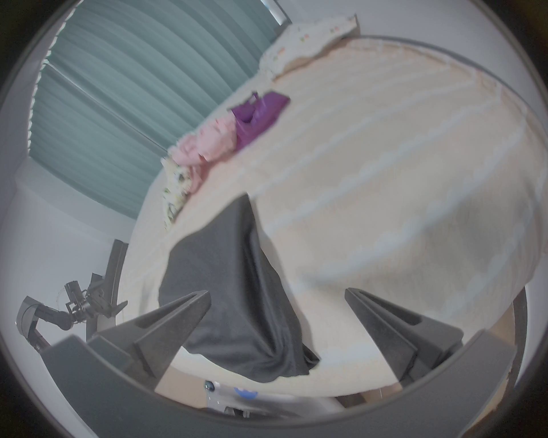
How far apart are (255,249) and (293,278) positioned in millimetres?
53

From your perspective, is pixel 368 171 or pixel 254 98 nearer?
pixel 368 171

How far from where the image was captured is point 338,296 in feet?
0.393

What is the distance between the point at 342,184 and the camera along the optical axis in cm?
16.1

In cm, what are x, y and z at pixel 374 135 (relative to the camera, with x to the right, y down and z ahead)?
(13.4, -11.2, 15.8)

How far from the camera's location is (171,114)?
1.109 m

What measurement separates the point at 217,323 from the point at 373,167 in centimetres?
26.3

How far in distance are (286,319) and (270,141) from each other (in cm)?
29.9

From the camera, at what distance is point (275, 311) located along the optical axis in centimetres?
12.7

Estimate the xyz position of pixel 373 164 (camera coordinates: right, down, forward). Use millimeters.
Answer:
(116, -63, 146)

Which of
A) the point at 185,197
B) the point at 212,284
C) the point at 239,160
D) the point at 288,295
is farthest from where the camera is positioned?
the point at 185,197

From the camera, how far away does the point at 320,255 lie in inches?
5.69

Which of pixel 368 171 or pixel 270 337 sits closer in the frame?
pixel 270 337

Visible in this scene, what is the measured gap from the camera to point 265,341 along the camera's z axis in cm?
11.8

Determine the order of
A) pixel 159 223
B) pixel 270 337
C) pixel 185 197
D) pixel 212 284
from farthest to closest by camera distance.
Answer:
pixel 159 223 → pixel 185 197 → pixel 212 284 → pixel 270 337

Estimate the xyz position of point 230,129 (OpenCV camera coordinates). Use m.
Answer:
(-0.100, -0.210, 0.304)

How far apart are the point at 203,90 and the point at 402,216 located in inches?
67.28

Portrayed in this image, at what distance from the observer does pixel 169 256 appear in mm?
312

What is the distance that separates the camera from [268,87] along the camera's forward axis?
0.453 m

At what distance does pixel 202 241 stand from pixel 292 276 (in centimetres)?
15.8

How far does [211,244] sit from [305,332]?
0.169 metres

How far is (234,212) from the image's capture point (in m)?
0.209

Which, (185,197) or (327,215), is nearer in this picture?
(327,215)
